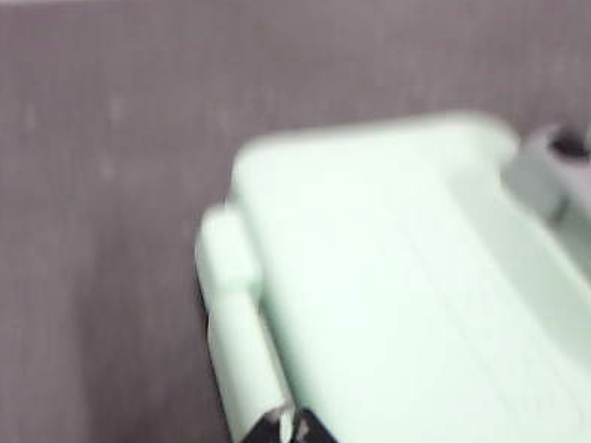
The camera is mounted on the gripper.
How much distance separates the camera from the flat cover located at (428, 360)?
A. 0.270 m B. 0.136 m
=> A
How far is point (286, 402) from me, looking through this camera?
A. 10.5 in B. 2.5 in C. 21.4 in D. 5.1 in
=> A
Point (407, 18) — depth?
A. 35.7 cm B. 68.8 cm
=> B
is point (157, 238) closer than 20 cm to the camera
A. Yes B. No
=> B
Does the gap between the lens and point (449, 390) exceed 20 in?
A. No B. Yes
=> A
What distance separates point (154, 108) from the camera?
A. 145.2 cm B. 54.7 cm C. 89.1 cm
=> B
